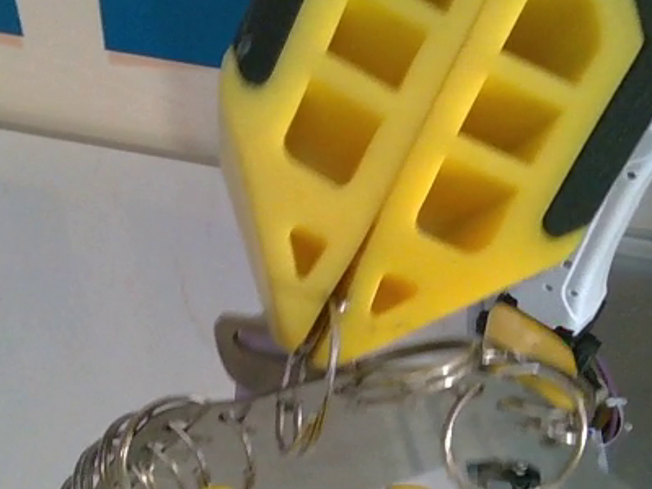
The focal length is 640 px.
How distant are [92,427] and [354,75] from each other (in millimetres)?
547

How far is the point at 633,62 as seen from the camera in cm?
8.1

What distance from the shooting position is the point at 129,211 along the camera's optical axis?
2.565 ft

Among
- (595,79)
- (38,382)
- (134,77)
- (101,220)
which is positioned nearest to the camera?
(595,79)

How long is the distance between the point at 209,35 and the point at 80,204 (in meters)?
0.26

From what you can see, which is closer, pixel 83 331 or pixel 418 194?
pixel 418 194

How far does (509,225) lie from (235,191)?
1.45 inches

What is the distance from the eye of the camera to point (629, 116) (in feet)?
0.27

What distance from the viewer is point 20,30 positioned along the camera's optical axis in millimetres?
822

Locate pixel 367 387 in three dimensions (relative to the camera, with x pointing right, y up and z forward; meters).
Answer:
(0.007, -0.023, 0.104)

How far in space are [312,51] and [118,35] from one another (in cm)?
80.7

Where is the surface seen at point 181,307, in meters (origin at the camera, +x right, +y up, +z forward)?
(-0.153, -0.067, 0.672)

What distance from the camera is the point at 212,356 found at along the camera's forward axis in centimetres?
62.7

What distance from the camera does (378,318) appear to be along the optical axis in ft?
0.28

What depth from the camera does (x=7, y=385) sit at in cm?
57.4

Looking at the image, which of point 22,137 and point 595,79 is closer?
point 595,79

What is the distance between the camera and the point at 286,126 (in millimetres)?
81

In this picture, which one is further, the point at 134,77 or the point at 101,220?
the point at 134,77

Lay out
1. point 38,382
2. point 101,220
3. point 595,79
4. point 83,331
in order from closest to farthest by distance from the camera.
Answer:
point 595,79 → point 38,382 → point 83,331 → point 101,220

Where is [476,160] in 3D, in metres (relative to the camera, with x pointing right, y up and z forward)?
(0.019, 0.010, 0.082)

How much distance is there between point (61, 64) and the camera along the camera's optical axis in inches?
33.23

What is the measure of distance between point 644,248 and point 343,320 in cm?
83.7

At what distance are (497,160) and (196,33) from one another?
770mm
